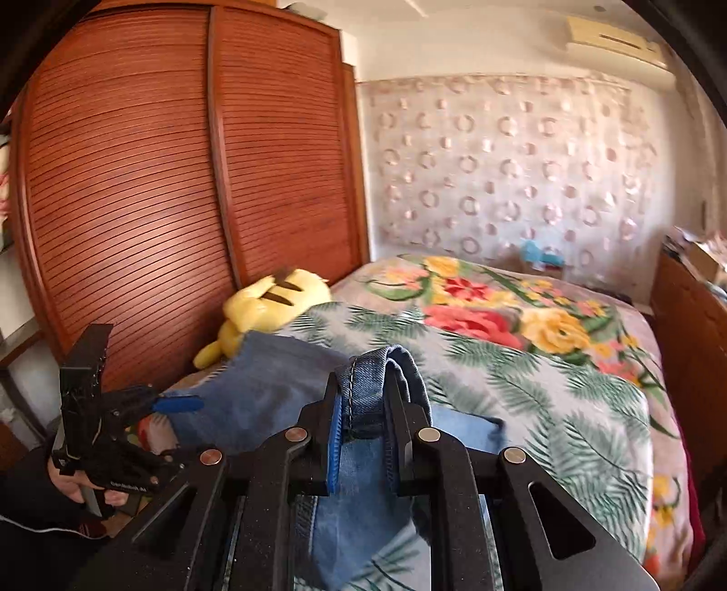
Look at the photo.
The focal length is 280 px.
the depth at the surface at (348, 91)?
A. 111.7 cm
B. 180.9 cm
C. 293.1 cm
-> A.
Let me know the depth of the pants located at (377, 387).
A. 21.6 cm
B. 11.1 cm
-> B.
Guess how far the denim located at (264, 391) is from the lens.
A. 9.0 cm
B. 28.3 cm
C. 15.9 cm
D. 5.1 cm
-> B.
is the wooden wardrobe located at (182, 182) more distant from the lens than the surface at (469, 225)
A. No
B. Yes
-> A.
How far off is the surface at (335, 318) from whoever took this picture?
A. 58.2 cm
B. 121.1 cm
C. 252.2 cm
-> A.
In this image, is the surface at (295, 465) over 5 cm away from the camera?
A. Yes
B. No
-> A.
